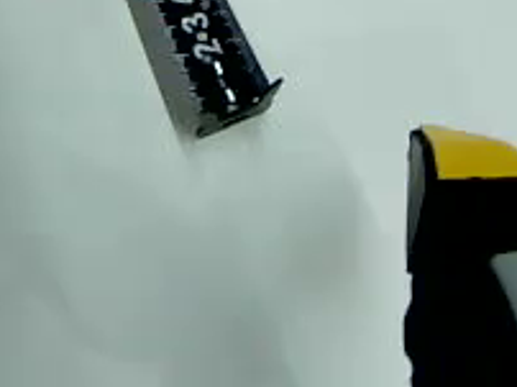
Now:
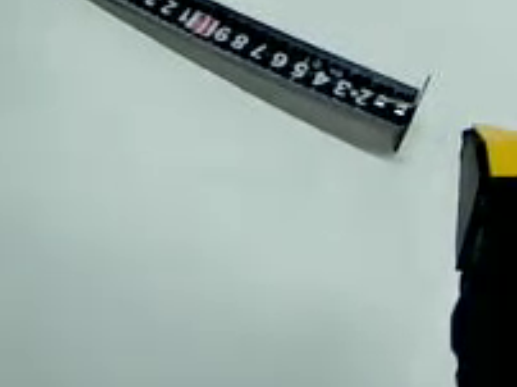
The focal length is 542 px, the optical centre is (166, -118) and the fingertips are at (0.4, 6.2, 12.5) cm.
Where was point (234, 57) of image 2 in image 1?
out of view
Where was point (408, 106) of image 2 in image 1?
[249, 96]
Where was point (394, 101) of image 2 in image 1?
[232, 80]
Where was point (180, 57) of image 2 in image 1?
out of view
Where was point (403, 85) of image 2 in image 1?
[257, 68]
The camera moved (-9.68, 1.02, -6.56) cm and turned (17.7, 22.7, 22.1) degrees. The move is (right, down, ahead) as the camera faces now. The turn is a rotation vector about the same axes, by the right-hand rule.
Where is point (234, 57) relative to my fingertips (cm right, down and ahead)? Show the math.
Match in image 1: out of view, so can't triangulate
Estimated depth ≈ 22.2 cm
Right of the camera ≈ 2.9 cm
Down from the camera ≈ 7.5 cm
Offset = (right, down, depth) - fingertips = (2.9, 7.5, 22.2) - (0.4, 6.2, 12.5) = (2.5, 1.3, 9.7) cm
Would the fingertips close on that exact spot? no
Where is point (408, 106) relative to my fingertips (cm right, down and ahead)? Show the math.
Match in image 1: (249, 96)
Lens distortion: too large to triangulate
Estimated depth ≈ 18.6 cm
Right of the camera ≈ 9.6 cm
Down from the camera ≈ 8.8 cm
Offset = (right, down, depth) - fingertips = (9.6, 8.8, 18.6) - (0.4, 6.2, 12.5) = (9.2, 2.6, 6.1) cm
Would the fingertips close on that exact spot? no
